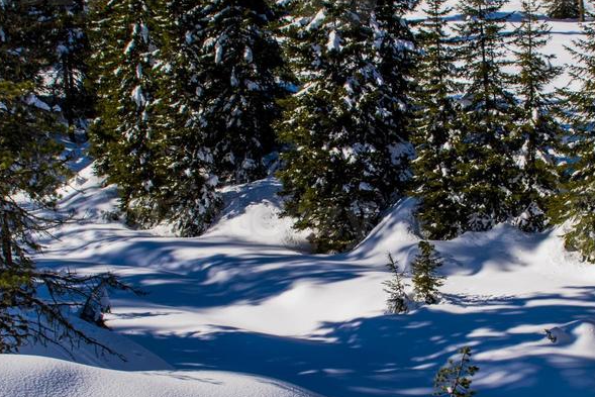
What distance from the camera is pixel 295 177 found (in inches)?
941

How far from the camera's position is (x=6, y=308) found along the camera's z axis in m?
12.1

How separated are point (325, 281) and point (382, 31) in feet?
28.4

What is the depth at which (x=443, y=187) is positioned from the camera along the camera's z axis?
69.1 ft

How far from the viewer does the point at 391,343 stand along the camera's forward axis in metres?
15.2

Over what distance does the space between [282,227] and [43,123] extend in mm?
16209

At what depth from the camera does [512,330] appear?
48.1ft

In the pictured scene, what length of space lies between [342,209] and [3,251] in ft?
45.1

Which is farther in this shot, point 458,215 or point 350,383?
point 458,215

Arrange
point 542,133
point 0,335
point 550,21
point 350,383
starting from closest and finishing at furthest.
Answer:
point 0,335 < point 350,383 < point 542,133 < point 550,21

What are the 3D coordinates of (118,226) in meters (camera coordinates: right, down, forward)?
(-6.93, 1.20, 32.41)

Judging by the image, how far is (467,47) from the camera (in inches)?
863

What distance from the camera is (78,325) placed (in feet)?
51.7

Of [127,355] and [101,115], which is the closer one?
[127,355]

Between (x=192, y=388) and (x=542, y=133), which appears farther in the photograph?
(x=542, y=133)

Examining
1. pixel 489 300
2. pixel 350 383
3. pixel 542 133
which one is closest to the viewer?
pixel 350 383

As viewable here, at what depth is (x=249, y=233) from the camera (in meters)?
27.7

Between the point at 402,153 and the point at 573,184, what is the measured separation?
26.7 ft

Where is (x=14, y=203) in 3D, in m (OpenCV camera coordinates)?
(-3.67, 0.10, 11.01)

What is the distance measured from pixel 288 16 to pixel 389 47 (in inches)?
144

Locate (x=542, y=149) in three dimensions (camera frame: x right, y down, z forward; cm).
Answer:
(671, -135, 2067)

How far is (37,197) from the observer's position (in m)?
10.8

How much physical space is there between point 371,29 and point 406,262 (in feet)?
26.0
